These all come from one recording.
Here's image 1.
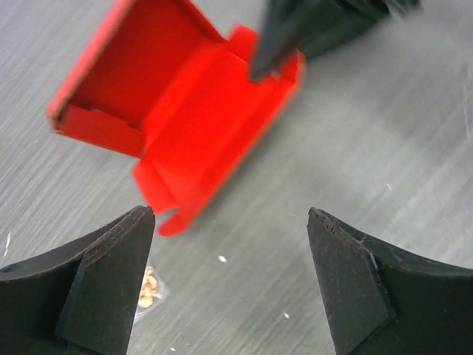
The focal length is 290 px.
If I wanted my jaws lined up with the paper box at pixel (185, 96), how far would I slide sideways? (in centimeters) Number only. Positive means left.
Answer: 4.0
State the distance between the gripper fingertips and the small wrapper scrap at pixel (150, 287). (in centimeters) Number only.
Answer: 13.6
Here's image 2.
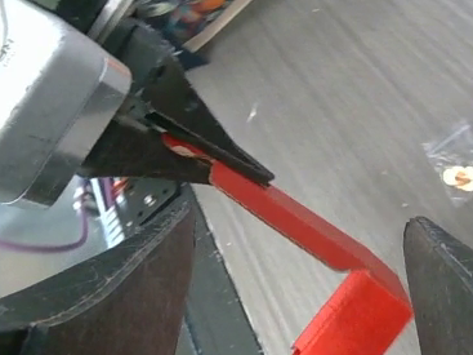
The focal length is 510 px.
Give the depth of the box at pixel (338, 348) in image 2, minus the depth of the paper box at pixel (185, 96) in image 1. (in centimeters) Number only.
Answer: -5.5
